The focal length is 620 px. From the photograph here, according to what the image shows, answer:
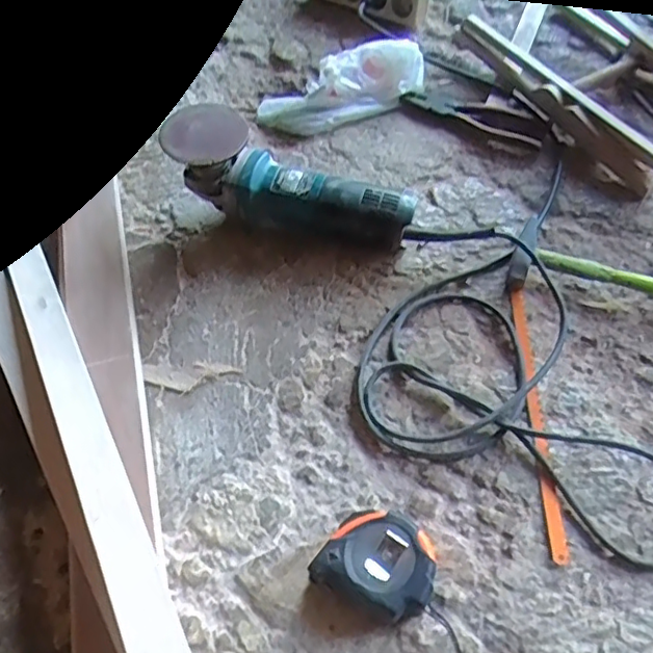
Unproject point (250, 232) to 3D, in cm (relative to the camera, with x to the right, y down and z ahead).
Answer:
(-8.5, -10.5, 68.9)

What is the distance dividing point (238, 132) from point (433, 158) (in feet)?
0.84

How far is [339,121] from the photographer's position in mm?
792

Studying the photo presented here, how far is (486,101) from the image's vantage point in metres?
0.81

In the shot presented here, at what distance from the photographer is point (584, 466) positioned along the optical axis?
53.6 cm

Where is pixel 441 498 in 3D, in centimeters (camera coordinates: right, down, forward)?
(9.7, 14.6, 52.5)

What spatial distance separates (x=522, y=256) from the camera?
2.103ft

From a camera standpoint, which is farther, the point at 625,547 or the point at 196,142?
the point at 196,142

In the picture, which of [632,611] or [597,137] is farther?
[597,137]

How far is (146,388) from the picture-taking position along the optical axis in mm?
592

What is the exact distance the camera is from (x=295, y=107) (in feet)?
2.66

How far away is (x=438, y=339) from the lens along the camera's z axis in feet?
2.02

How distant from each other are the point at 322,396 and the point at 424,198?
0.29 meters

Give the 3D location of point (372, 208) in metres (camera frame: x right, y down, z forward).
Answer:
(0.048, -0.122, 0.639)

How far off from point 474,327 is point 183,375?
0.962ft

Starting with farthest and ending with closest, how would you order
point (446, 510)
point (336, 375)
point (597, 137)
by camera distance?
point (597, 137)
point (336, 375)
point (446, 510)

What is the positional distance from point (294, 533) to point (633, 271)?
45.3cm

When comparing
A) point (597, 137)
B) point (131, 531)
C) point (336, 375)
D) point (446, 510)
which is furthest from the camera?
point (597, 137)

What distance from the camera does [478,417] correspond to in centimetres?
55.9

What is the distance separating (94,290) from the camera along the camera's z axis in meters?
0.62

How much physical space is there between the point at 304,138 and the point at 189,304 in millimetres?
285

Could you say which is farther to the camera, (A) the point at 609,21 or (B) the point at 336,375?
(A) the point at 609,21

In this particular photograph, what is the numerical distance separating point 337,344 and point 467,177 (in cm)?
29.5
